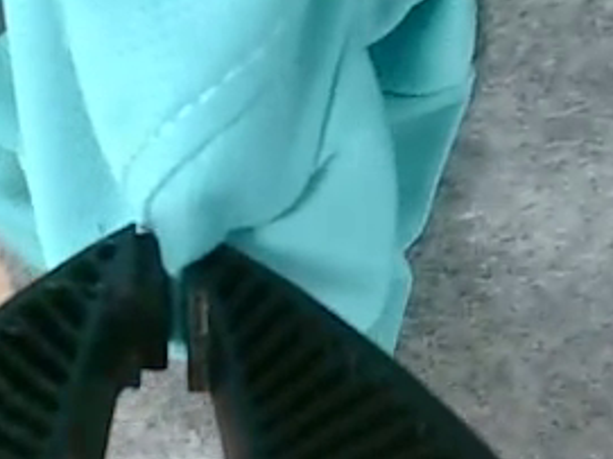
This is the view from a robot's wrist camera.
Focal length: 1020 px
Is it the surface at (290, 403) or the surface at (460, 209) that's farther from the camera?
surface at (460, 209)
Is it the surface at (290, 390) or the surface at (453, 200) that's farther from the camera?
surface at (453, 200)
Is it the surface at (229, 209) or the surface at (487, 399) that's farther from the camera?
surface at (487, 399)
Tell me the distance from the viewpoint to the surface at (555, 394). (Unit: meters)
0.203
